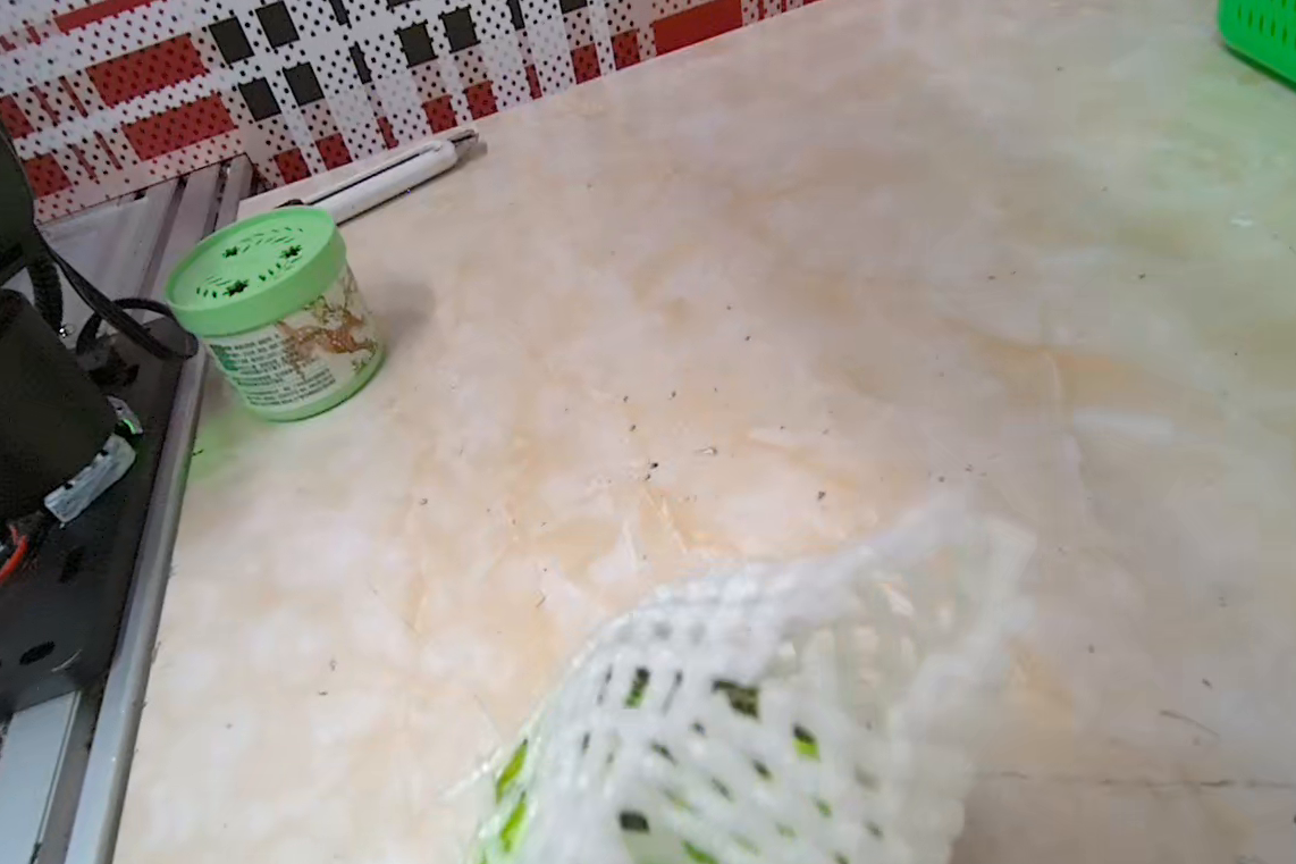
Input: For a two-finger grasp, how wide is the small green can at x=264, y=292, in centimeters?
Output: 5.8 centimeters.
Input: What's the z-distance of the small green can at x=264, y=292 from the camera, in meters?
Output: 0.269 meters.
